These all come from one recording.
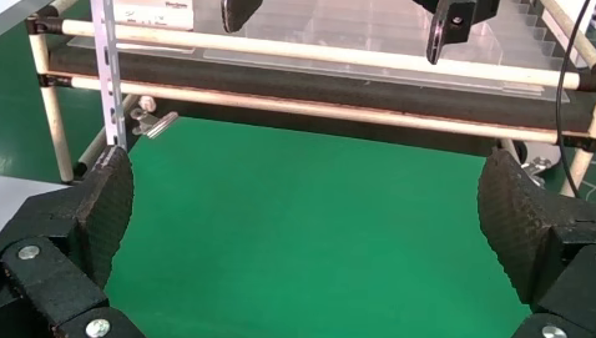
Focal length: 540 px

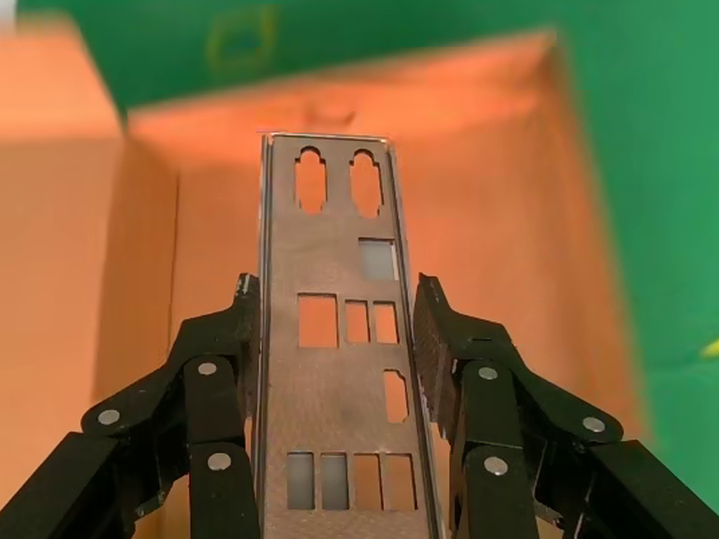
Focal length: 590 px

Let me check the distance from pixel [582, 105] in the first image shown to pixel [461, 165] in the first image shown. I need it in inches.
approx 13.2 inches
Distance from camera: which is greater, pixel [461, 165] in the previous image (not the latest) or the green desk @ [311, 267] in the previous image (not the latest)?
Pixel [461, 165] in the previous image (not the latest).
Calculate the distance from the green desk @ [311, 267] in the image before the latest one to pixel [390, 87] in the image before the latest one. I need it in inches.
The distance is about 19.1 inches.
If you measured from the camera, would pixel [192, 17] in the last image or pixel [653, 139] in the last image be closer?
Pixel [653, 139] in the last image is nearer the lens.
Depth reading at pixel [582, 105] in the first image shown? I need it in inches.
About 37.9 inches.
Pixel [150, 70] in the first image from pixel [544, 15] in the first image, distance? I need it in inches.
35.9 inches or so.
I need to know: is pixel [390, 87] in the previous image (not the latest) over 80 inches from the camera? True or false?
False.
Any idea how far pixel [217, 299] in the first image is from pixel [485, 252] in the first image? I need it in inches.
Just about 12.6 inches.
